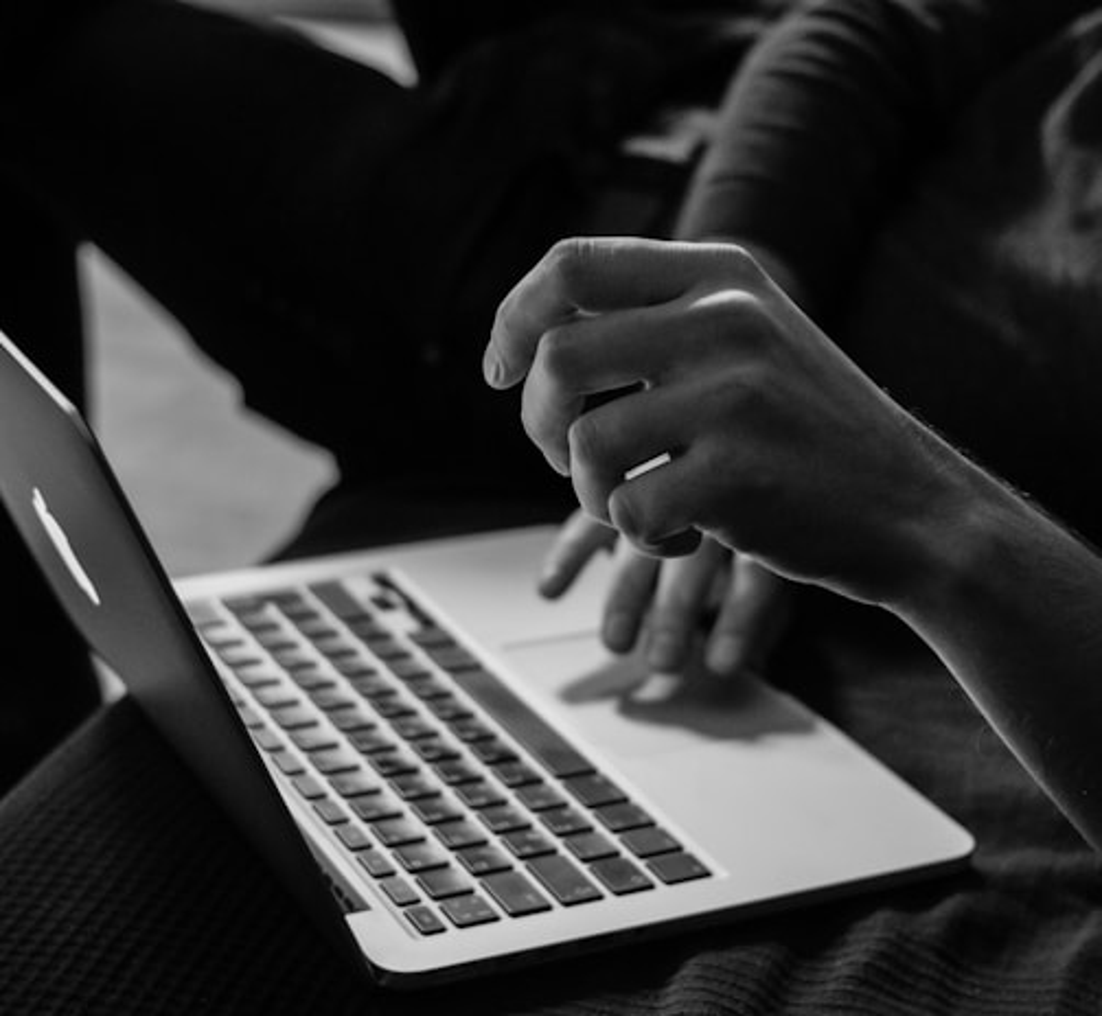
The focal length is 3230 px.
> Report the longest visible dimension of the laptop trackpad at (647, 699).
0.12 meters.
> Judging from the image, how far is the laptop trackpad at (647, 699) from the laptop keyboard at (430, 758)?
0.12 meters.
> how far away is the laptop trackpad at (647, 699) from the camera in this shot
1.26 meters.
